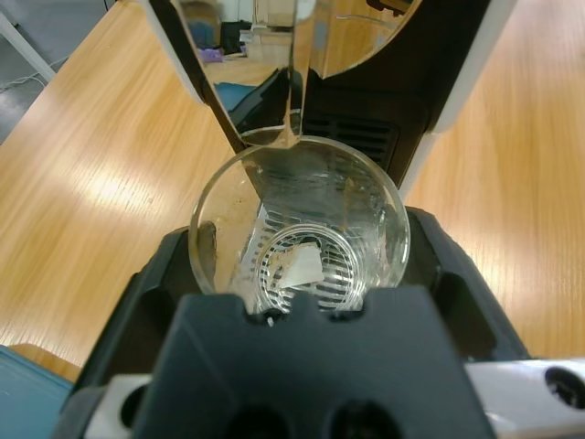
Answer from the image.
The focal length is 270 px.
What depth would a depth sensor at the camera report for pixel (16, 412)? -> approximately 7.1 inches
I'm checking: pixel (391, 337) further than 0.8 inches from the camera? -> yes
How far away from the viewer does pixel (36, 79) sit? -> approximately 63.7 inches
